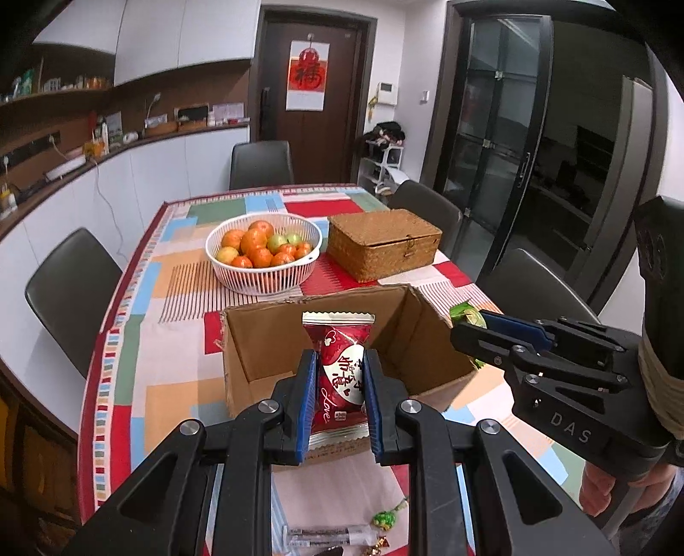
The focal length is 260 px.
closest to lens, pixel (277, 174) or the patchwork tablecloth at (171, 385) = The patchwork tablecloth at (171, 385).
the red snack packet at (341, 372) distance to camera = 11.0 centimetres.
pixel (522, 125) depth estimate = 98.6 centimetres.
depth of pixel (508, 187) = 123.0 centimetres.
the lidded wicker box at (383, 242) range from camera = 53.5 centimetres.
pixel (380, 204)/the open cardboard box at (265, 342) closer to camera = The open cardboard box at (265, 342).
distance camera to pixel (499, 348) = 12.2 centimetres.
